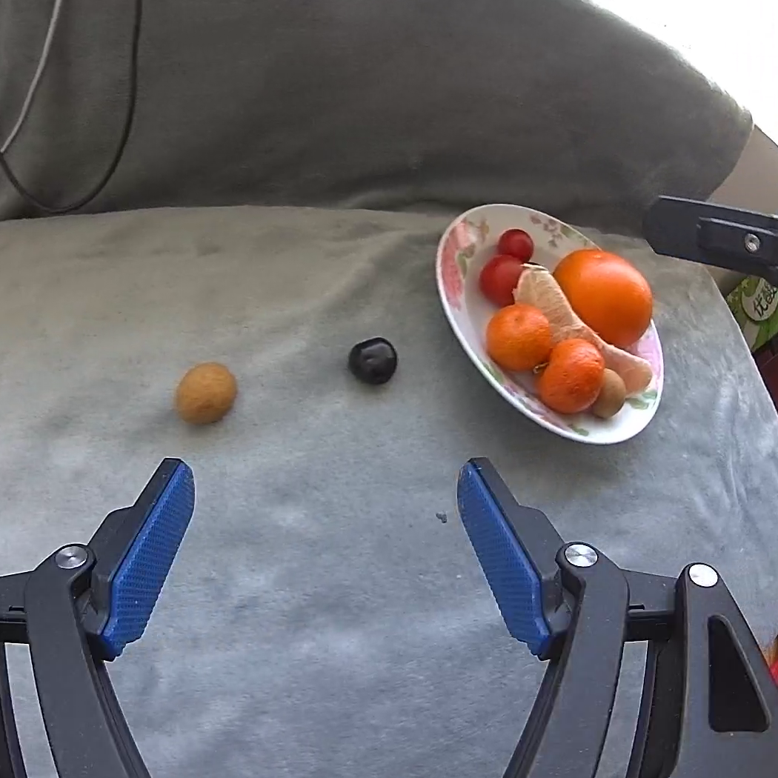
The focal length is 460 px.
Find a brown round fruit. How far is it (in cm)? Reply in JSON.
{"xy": [205, 391], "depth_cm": 19.7}
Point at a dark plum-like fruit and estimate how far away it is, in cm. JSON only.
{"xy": [373, 361], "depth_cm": 22.9}
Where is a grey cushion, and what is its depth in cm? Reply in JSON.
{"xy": [38, 312], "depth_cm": 22.1}
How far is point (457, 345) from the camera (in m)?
0.263
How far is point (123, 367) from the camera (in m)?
0.217
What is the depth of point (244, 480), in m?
0.201
